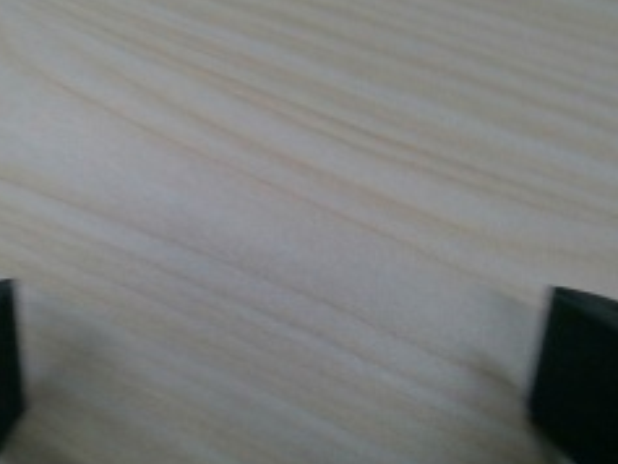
Q1. Is it point x=554, y=84 or point x=269, y=337 that's farther from the camera?
A. point x=554, y=84
B. point x=269, y=337
A1. A. point x=554, y=84

Q2. Does point x=303, y=50 appear closer to the camera than point x=84, y=168 in this picture?
A. Yes
B. No
A2. B. No

Q3. How far does point x=202, y=426 lie from the point of view of this shot?
A. 9.4 centimetres
B. 5.8 centimetres
A3. A. 9.4 centimetres

Q4. Point x=14, y=384 and point x=37, y=243: which of them is farther from the lens?
A. point x=14, y=384
B. point x=37, y=243
A4. B. point x=37, y=243

Q5. What's the spatial distance between point x=269, y=337 and point x=303, y=50?
A. 3.6 centimetres
B. 7.5 centimetres
A5. B. 7.5 centimetres

Q6. Distance from point x=554, y=84 to point x=84, y=168?
A. 21.0 centimetres
B. 11.2 centimetres
C. 6.0 centimetres
D. 39.3 centimetres
A6. B. 11.2 centimetres

